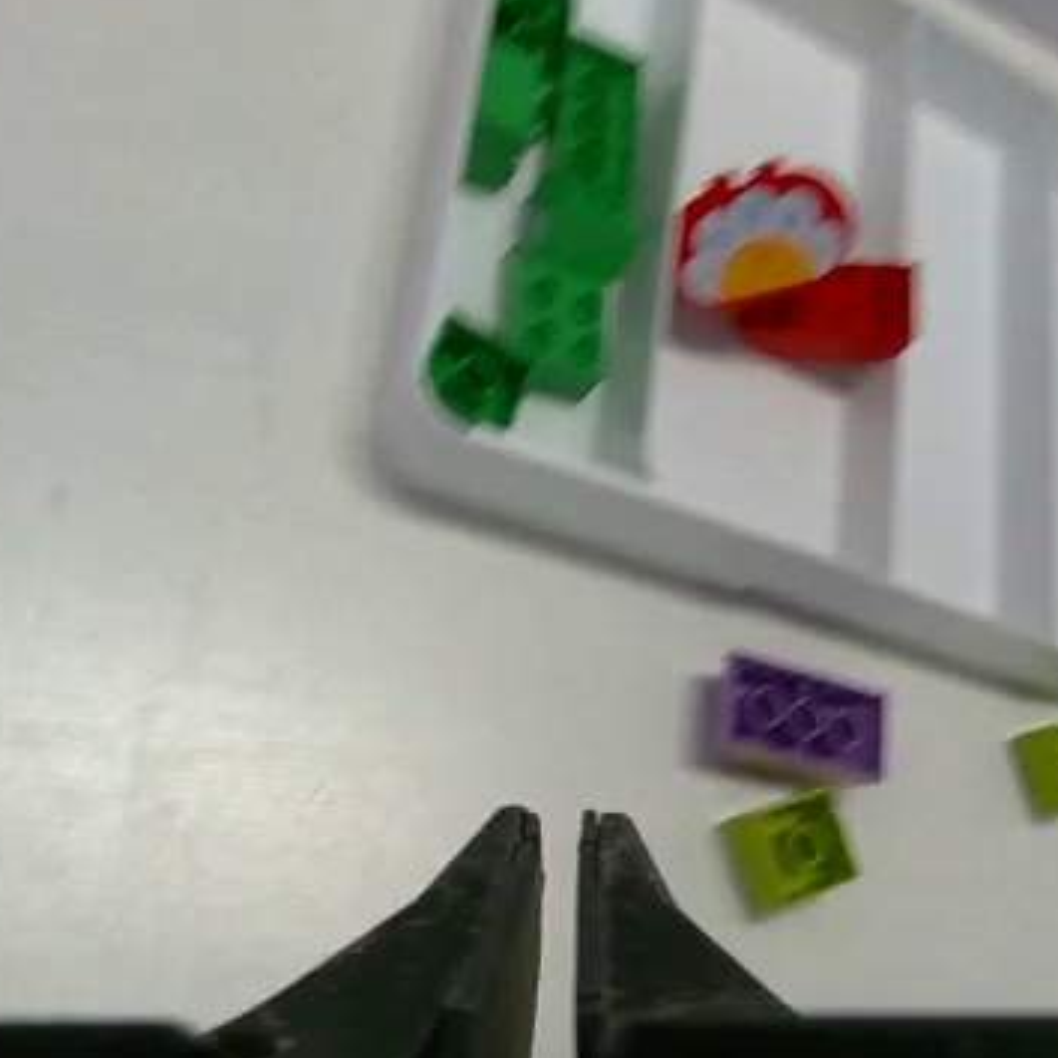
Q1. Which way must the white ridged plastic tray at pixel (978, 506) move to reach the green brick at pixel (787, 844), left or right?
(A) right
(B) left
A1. (B)

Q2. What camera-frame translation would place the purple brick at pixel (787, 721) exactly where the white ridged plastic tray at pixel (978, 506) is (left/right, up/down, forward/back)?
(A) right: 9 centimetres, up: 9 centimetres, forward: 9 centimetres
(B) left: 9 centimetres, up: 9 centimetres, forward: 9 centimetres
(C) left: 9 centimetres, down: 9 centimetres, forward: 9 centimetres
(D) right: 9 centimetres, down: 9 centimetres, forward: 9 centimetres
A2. (A)

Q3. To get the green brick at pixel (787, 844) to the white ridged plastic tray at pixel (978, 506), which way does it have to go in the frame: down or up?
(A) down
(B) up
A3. (B)

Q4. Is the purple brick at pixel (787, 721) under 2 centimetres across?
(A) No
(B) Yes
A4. (A)

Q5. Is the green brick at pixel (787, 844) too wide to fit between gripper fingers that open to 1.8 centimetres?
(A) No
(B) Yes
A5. (B)

